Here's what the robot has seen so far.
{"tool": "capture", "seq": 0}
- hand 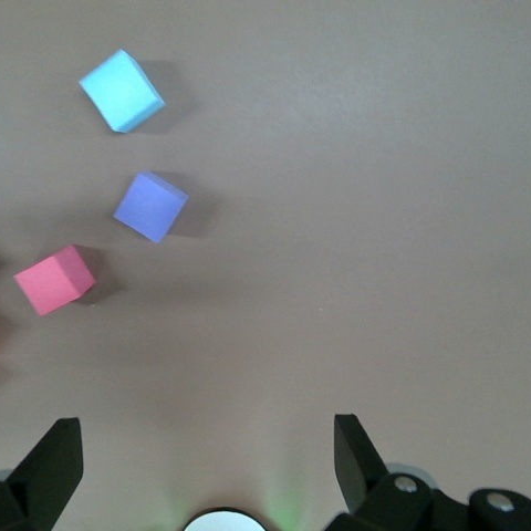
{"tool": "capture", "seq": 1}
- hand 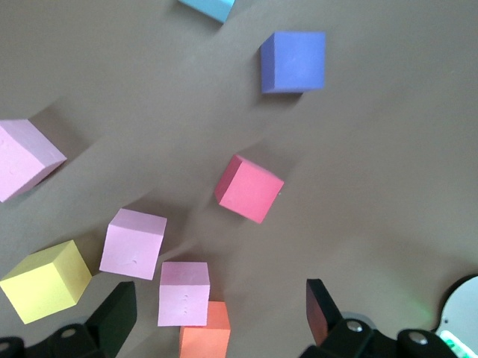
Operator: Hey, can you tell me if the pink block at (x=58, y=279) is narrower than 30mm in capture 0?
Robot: no
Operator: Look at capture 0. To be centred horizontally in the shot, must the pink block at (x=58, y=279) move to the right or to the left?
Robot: right
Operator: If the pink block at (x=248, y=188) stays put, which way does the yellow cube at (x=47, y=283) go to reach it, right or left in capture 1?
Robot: right
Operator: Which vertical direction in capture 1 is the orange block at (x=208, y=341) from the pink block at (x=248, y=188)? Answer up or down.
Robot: down
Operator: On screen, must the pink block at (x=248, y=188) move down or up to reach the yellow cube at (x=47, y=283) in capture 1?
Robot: down
